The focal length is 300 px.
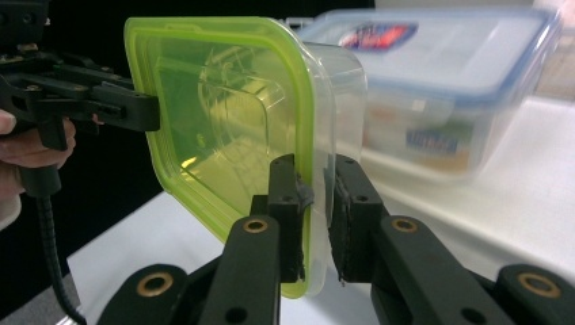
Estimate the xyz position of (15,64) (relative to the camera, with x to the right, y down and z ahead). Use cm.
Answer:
(-17.8, -6.4, 19.2)

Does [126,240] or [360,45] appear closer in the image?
[360,45]

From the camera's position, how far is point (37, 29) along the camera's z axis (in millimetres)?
211

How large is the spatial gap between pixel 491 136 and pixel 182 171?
0.650ft

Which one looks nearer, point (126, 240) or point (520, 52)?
point (520, 52)

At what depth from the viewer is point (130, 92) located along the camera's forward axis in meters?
0.182

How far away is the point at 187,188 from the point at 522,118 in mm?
250

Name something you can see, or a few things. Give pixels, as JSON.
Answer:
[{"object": "clear wall", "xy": [315, 197]}]

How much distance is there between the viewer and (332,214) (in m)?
0.087

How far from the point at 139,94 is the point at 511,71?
0.219 meters

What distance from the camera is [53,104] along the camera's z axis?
0.168 metres

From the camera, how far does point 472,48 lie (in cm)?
18.7

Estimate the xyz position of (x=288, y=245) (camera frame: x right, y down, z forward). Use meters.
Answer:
(0.000, 0.021, 0.072)

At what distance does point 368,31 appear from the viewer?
238mm

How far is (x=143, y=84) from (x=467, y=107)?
188 mm

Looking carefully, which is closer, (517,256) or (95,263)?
(517,256)

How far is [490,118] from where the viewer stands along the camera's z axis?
0.156 m

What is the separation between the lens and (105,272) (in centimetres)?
46.9
